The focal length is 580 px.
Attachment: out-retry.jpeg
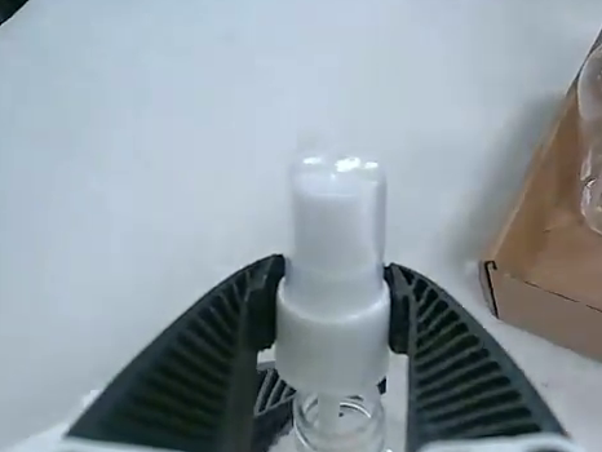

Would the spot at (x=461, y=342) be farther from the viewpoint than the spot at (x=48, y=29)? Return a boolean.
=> false
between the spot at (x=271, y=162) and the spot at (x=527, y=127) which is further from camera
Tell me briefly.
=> Probably the spot at (x=271, y=162).
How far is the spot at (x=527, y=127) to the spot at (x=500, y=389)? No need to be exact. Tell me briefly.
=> Roughly 27 centimetres in a straight line.
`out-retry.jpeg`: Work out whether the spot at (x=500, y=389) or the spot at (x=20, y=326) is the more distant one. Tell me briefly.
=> It would be the spot at (x=20, y=326).
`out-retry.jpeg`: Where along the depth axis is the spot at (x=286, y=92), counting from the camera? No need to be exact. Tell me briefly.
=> Looks like 42 centimetres.
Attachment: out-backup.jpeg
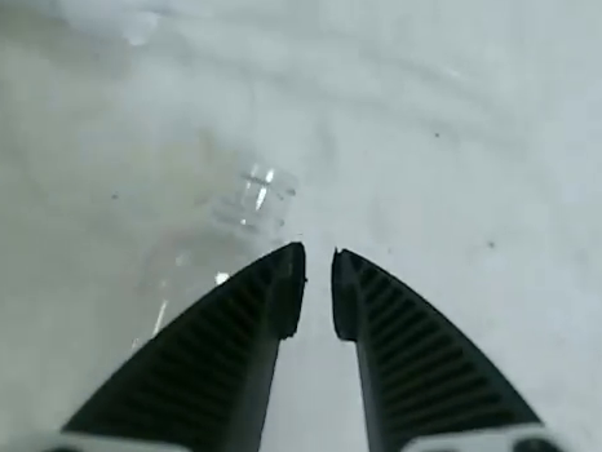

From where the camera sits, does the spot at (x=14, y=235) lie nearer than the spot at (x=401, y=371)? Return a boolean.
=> false
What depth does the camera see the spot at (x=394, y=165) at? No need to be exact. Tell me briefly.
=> Roughly 17 centimetres from the viewpoint.
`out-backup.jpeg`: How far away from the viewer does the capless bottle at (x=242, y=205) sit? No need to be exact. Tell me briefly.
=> Looks like 17 centimetres.
